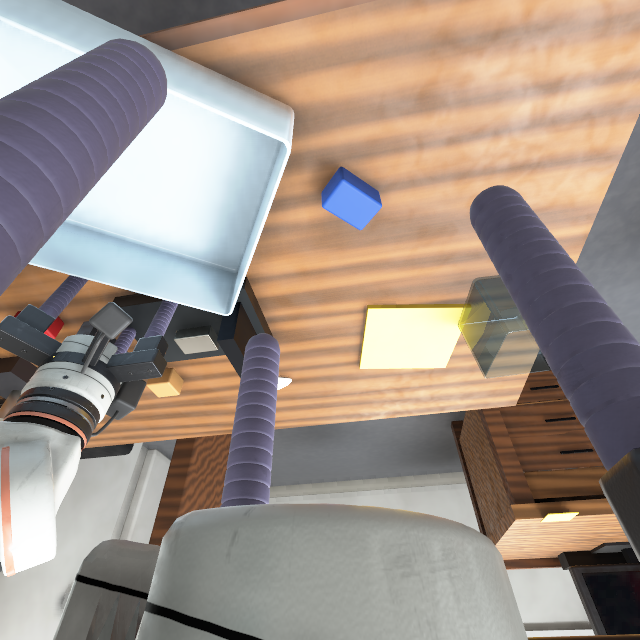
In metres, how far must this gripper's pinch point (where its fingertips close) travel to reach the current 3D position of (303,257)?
0.295

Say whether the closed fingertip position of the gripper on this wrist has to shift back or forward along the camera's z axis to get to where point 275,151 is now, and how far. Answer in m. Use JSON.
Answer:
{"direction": "forward", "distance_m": 0.198}

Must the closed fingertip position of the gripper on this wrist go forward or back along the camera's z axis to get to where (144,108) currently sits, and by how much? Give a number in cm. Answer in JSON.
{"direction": "back", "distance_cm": 5.5}

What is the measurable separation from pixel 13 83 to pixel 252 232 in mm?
222

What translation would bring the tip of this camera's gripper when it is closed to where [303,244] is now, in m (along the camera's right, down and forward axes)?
(-0.013, -0.053, 0.278)

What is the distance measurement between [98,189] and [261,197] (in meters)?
0.162

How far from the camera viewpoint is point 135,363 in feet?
1.099

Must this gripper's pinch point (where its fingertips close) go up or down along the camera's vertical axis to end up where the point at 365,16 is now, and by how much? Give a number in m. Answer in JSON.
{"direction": "up", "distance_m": 0.190}

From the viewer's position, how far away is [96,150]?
0.063m

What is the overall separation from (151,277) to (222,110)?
20.2 centimetres

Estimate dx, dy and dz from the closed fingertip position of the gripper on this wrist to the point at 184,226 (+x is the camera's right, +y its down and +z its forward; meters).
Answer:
(-0.142, -0.067, 0.255)

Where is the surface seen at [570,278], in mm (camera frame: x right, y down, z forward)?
(60, -10, 86)

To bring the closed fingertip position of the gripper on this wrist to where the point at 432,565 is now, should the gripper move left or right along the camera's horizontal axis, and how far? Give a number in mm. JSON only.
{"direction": "right", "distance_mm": 18}

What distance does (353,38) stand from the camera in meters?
0.276

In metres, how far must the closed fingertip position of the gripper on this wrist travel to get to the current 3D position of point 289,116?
0.203

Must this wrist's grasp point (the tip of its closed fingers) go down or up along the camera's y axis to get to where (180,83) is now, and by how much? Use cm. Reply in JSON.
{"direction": "up", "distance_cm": 12.7}

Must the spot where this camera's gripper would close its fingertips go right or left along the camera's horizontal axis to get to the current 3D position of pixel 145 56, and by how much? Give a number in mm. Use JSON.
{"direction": "left", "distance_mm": 36}

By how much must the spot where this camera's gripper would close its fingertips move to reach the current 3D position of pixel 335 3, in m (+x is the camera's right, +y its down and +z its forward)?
(0.017, -0.195, 0.125)

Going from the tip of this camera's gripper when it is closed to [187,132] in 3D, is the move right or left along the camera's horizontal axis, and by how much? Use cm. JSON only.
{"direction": "left", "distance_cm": 11.3}

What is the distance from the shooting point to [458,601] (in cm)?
3.8
